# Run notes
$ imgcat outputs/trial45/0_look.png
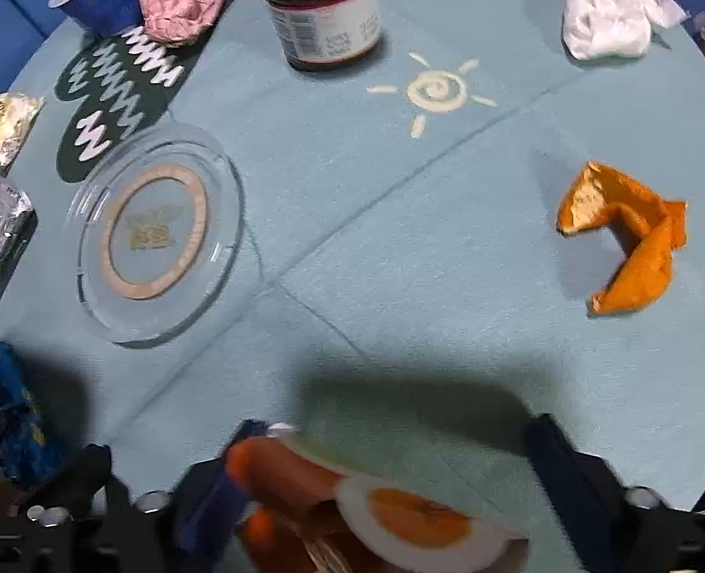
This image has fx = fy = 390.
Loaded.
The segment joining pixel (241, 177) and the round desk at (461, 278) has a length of 9 centimetres.
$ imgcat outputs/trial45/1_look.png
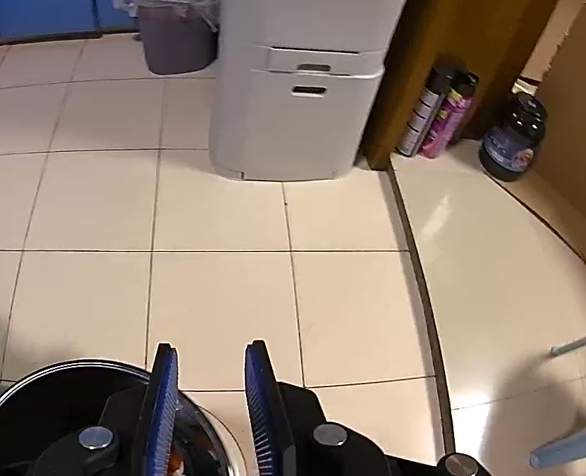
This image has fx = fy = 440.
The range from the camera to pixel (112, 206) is 93 centimetres.
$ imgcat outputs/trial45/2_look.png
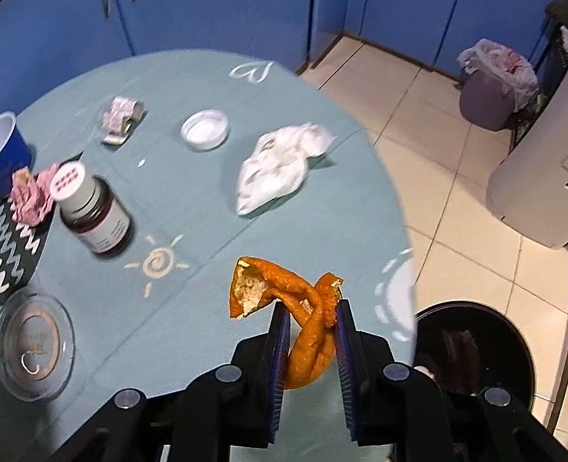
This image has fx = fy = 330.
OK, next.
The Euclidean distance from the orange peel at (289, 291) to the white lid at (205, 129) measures 21 centimetres.
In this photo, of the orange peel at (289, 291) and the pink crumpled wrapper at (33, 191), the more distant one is the pink crumpled wrapper.
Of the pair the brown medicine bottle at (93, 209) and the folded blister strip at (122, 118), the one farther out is the folded blister strip.
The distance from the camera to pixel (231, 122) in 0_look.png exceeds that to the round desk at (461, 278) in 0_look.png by 3 centimetres.
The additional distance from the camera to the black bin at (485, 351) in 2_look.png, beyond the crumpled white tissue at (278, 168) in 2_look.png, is 14 centimetres.
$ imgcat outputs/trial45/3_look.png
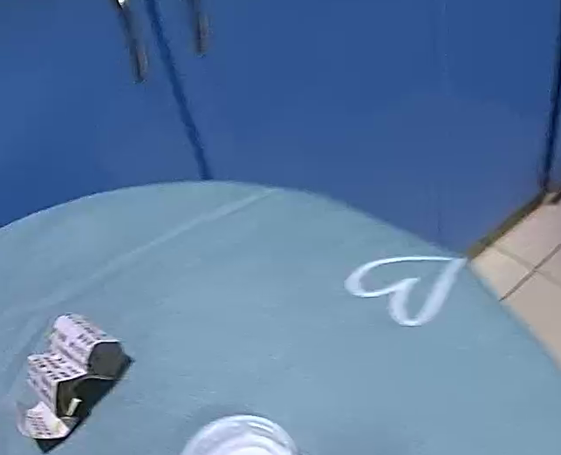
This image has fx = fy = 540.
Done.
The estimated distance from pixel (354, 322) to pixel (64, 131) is 36 centimetres.
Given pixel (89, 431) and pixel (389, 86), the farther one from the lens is pixel (389, 86).
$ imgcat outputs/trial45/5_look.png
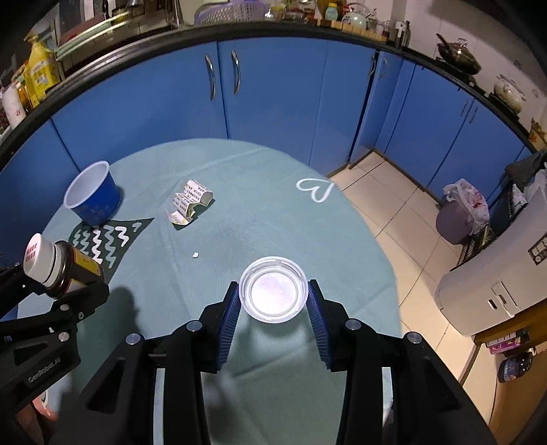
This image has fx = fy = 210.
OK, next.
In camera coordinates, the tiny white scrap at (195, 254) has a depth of 20 centimetres.
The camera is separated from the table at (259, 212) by 23 centimetres.
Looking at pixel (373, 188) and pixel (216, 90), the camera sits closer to pixel (216, 90).
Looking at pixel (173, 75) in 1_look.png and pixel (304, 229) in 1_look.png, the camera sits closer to pixel (304, 229) in 1_look.png.
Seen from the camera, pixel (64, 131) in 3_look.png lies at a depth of 46 centimetres.
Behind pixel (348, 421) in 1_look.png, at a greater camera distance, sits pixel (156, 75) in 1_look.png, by 42 centimetres.
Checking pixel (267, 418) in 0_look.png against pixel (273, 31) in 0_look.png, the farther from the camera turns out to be pixel (273, 31) in 0_look.png.
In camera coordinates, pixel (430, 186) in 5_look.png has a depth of 106 centimetres.
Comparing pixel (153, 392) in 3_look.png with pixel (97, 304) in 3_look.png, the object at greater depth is pixel (97, 304) in 3_look.png.
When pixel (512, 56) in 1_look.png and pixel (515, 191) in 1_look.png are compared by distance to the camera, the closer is pixel (512, 56) in 1_look.png.
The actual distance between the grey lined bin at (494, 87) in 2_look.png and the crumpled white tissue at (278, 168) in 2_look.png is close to 115 centimetres.
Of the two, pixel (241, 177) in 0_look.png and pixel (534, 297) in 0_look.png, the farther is pixel (241, 177) in 0_look.png.
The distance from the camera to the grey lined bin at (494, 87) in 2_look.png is 95 centimetres.
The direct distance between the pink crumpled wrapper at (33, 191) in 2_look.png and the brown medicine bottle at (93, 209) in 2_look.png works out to 11 centimetres.
